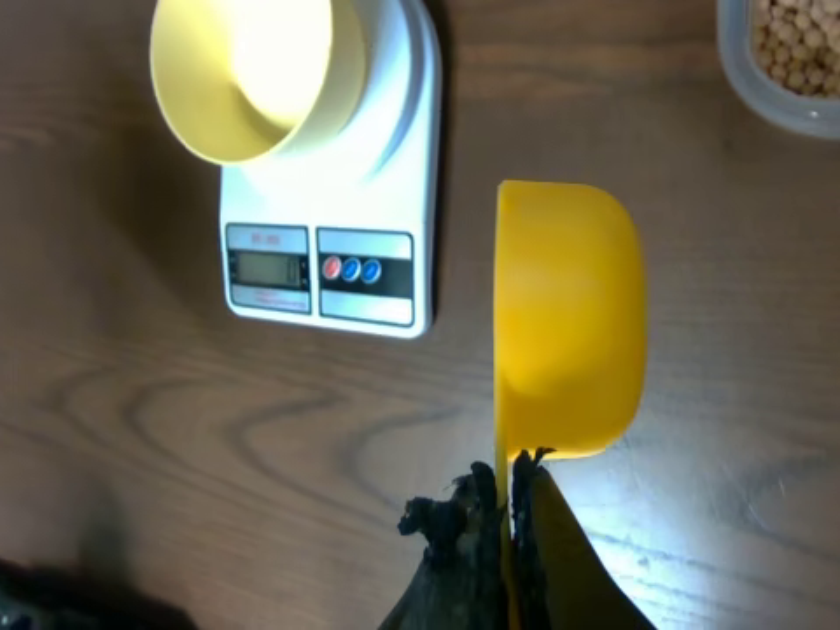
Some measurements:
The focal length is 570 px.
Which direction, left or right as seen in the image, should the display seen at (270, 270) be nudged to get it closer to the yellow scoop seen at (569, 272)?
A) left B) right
B
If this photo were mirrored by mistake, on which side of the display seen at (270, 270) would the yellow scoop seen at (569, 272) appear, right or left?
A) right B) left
B
